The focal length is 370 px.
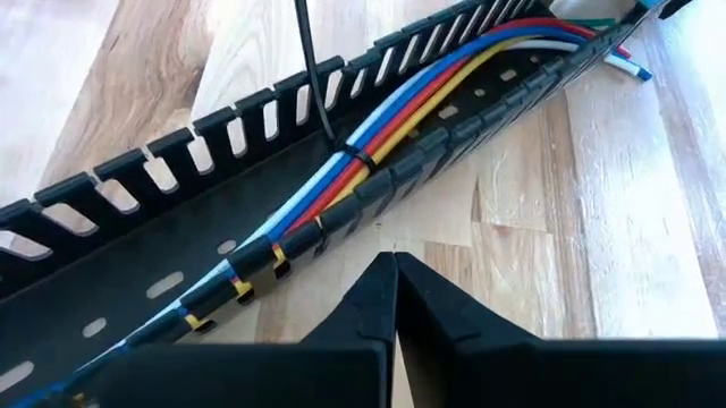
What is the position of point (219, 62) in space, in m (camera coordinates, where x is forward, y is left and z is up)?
(0.173, 0.069, 0.069)

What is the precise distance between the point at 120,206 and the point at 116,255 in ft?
0.063

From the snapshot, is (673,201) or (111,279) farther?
(673,201)

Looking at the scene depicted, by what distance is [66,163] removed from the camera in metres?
0.142

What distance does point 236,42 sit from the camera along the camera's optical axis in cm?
18.0

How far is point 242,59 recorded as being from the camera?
177 millimetres

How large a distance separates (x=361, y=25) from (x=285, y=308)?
0.514 feet

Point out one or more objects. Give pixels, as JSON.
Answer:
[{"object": "cables", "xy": [374, 142]}, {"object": "slotted channel", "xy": [204, 147]}]

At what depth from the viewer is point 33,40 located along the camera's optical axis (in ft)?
0.511

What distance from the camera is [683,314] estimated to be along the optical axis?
0.585 feet

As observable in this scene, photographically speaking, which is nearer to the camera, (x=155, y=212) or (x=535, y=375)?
(x=535, y=375)

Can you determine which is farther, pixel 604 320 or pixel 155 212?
pixel 604 320

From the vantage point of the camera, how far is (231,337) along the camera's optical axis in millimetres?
135

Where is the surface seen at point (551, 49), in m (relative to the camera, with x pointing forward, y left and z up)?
(0.213, -0.109, 0.093)

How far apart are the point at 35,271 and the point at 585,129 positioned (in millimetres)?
265

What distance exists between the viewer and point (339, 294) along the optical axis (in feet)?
0.492

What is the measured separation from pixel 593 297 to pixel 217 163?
17.8 centimetres

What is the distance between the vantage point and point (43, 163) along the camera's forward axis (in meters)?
0.140
